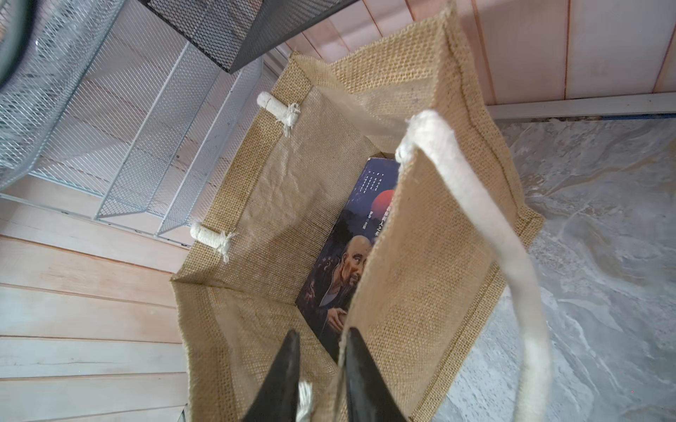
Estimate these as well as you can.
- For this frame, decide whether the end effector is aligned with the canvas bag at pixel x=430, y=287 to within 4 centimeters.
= No
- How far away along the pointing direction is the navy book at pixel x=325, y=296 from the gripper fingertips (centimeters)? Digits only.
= 13.6
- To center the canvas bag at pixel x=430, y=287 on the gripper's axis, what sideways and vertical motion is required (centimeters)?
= right: 7.4 and down: 3.5
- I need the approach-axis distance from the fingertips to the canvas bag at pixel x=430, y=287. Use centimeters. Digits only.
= 6.6
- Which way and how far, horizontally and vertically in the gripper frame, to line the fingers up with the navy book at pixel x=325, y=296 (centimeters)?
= left: 0.2 and down: 11.6
